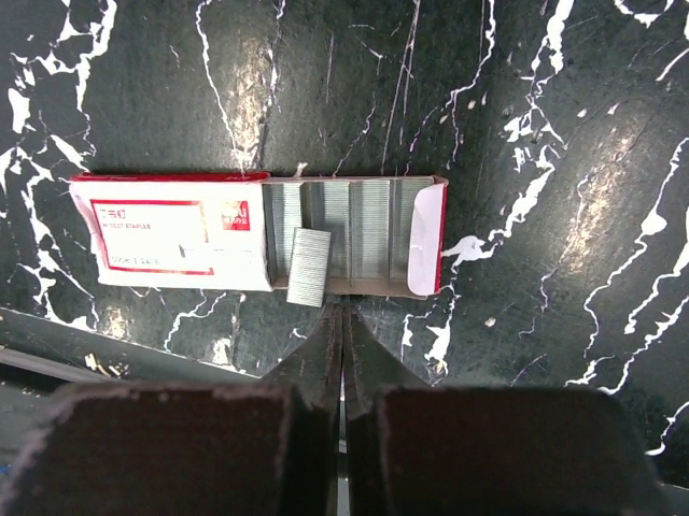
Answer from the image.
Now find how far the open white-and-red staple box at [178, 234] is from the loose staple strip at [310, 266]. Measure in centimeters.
Around 4.6cm
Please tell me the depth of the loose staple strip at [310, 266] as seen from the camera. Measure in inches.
Around 5.5in
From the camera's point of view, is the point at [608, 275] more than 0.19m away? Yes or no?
No
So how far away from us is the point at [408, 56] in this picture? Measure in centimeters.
Around 12.2cm
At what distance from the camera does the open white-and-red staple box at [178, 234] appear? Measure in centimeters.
Around 14.2cm
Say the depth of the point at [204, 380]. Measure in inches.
Around 7.8in
